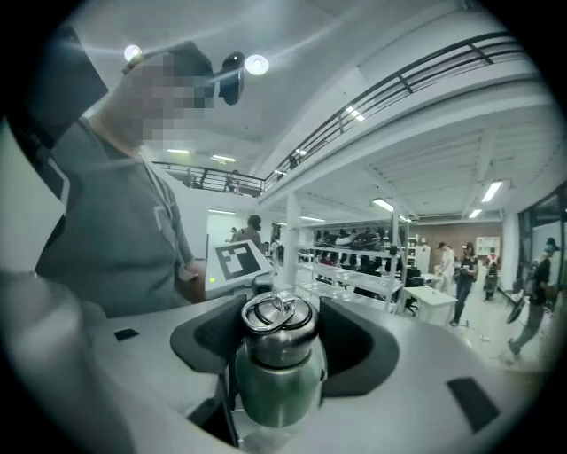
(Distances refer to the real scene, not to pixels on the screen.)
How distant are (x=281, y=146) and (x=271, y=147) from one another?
38.8 cm

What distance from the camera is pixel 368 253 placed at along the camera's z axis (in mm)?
1473

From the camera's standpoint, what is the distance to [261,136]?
13.510 ft

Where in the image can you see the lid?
[279,324]

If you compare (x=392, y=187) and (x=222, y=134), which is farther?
(x=222, y=134)

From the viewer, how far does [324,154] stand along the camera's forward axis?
6.459 ft

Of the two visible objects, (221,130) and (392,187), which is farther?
(221,130)

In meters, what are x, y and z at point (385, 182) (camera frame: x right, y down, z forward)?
(2.138, -1.022, 2.331)

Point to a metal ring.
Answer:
(267, 309)

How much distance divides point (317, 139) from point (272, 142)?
8.263 feet

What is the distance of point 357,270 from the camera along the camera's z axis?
2.247 meters

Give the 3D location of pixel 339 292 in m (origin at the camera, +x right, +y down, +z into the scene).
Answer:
(1.014, 1.116, 2.215)

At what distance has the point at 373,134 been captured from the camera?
50.48 inches

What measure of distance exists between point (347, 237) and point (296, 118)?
3706 mm

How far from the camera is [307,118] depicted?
125.79 inches

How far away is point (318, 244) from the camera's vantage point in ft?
7.718

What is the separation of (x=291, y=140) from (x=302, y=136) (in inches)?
18.79

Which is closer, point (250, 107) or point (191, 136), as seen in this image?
point (250, 107)

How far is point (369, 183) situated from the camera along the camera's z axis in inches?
100.07
